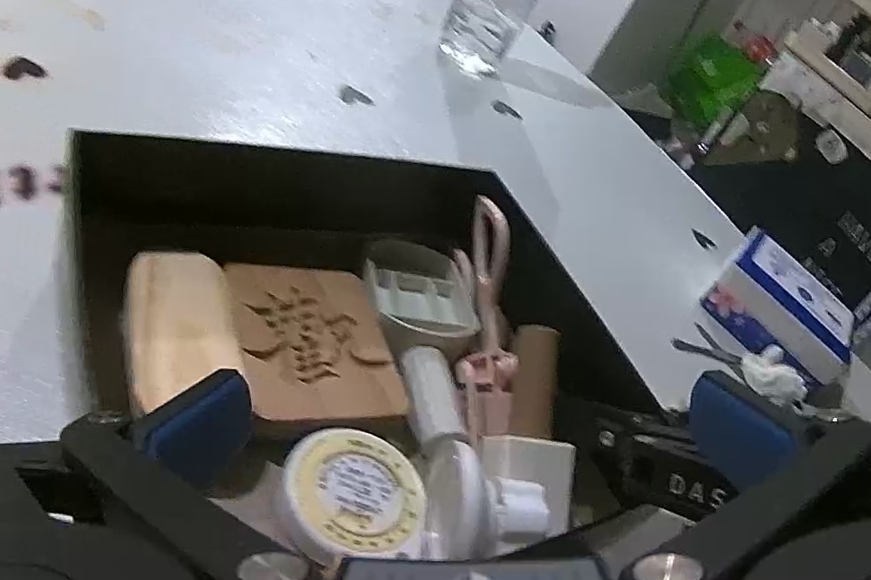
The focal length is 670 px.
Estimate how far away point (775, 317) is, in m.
0.429
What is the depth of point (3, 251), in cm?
22.4
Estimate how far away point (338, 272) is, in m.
0.281
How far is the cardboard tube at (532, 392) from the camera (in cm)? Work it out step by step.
Real size ≈ 4.3 cm
Edges: (530, 437), (537, 326)
Size in the image = sqrt((537 - 530)^2 + (437 - 326)^2) = 111 px
Depth = focal length * real size / size in the image = 670 * 4.3 / 111 = 26.0 cm
